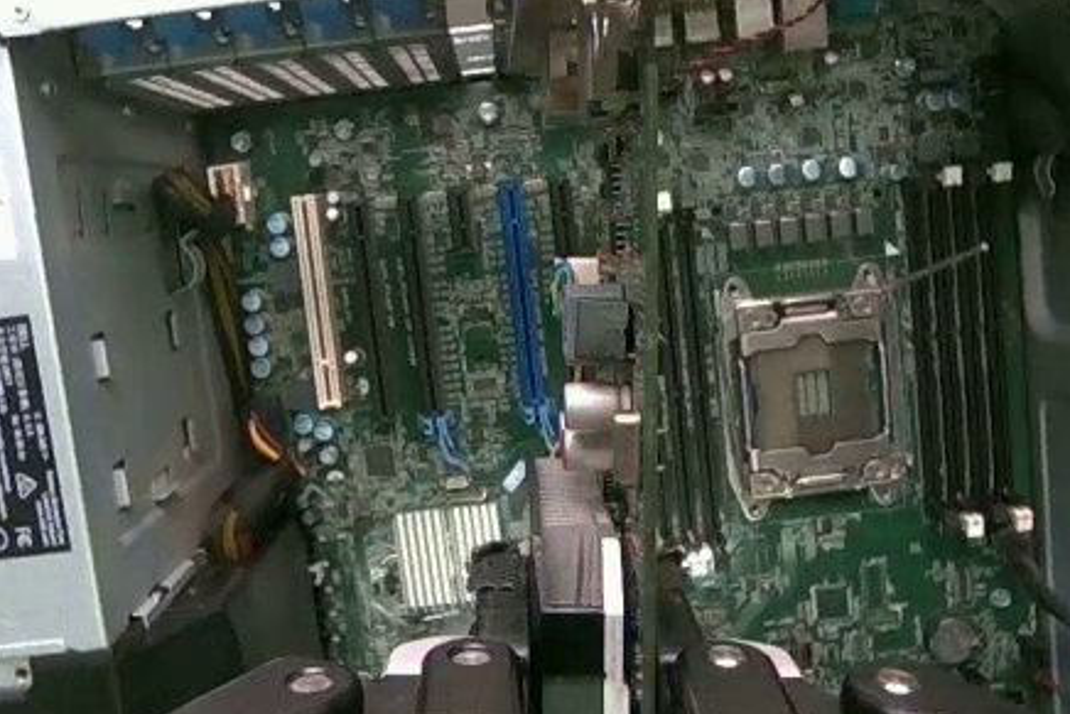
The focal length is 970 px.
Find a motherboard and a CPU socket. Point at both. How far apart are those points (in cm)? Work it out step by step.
Motherboard: pixel (445, 273), depth ≈ 39.5 cm
CPU socket: pixel (806, 359), depth ≈ 39.8 cm
Offset across the image ≈ 15.2 cm
Depth offset = 39.8 - 39.5 = 0.3 cm
Distance = sqrt(offset across the image^2 + depth offset^2) = sqrt(15.2^2 + 0.3^2) = 15.2 cm
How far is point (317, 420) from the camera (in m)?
0.40
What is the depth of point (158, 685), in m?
0.27
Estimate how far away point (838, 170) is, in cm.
39.0
